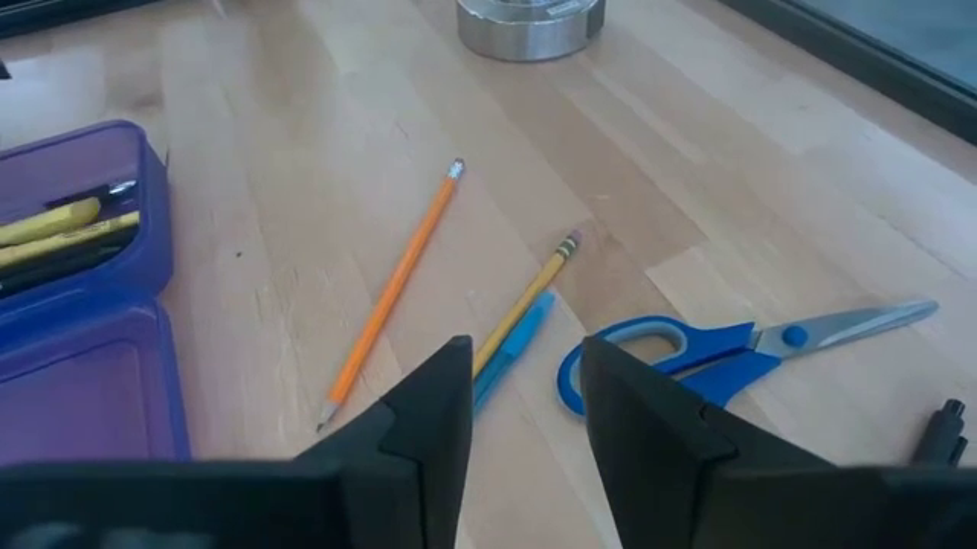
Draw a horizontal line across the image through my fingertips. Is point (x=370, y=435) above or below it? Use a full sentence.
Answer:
Point (x=370, y=435) appears below the fingertips in the image.
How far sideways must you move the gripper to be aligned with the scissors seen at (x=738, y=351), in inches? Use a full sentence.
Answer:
Measured sideways from the fingers, the position of the scissors seen at (x=738, y=351) is 4.1 inches to the right.
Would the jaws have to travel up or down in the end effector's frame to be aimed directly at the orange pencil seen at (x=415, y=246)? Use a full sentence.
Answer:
For pointing at the orange pencil seen at (x=415, y=246), the required vertical shift in the tool frame is down.
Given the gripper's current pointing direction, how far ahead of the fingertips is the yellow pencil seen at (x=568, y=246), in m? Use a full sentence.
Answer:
Depth-wise, along the approach, the yellow pencil seen at (x=568, y=246) lies in front of the fingers by 0.169 meters.
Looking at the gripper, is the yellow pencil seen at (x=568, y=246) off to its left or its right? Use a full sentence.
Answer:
The yellow pencil seen at (x=568, y=246) lies to the gripper's right.
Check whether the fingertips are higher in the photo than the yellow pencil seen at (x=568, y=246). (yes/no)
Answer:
No.
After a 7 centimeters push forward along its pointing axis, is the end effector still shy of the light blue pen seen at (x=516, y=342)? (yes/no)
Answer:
Yes
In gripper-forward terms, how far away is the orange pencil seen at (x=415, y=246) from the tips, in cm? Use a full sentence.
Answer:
The forward distance from the fingertips along the tool axis to the orange pencil seen at (x=415, y=246) is 17.3 centimeters.
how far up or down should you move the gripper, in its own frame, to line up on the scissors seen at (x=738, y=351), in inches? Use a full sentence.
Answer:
The gripper's vertical error to the scissors seen at (x=738, y=351), expressed in its own frame, is 2.2 inches down.
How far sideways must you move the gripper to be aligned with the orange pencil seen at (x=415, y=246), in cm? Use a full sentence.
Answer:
Taken left-right from the claw, the orange pencil seen at (x=415, y=246) is located 5.2 centimeters to the left.
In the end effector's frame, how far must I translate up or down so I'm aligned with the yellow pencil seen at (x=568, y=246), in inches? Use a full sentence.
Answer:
The gripper's vertical error to the yellow pencil seen at (x=568, y=246), expressed in its own frame, is 1.1 inches down.
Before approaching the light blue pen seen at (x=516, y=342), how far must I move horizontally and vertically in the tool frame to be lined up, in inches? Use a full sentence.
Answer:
To center the light blue pen seen at (x=516, y=342) on the tool axis, the gripper moves 0.1 inches to the right and 2.3 inches down.
